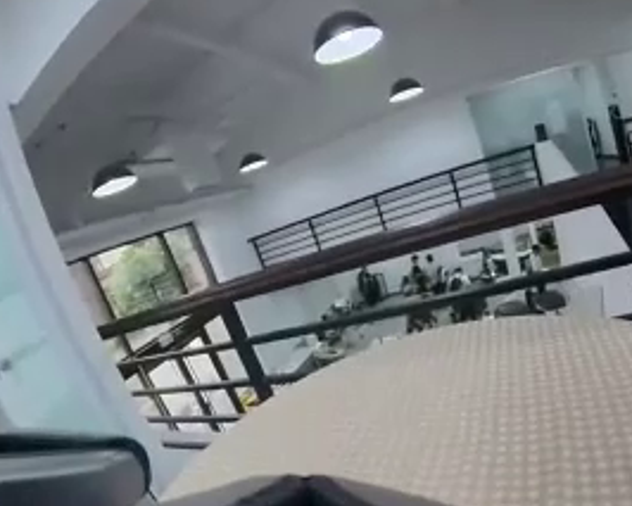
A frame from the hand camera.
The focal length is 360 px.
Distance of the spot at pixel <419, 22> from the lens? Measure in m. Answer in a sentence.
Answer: The distance between the lens and the spot at pixel <419, 22> is 6.36 m.
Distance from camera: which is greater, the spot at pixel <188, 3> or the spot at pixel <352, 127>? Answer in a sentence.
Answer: Measured from the camera, the farther of the spot at pixel <188, 3> and the spot at pixel <352, 127> is the spot at pixel <352, 127>.
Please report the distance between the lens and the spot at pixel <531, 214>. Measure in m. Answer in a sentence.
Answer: The distance between the camera and the spot at pixel <531, 214> comes out to 0.88 m.
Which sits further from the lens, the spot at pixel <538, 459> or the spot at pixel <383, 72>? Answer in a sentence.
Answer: Seen from the camera, of the spot at pixel <383, 72> and the spot at pixel <538, 459> the further one is the spot at pixel <383, 72>.
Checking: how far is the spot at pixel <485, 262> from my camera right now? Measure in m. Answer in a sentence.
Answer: The spot at pixel <485, 262> lies at roughly 7.45 m from the camera.
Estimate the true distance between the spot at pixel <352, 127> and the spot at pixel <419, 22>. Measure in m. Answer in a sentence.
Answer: In the real scene, the spot at pixel <352, 127> and the spot at pixel <419, 22> are separated by 2.50 m, point to point.
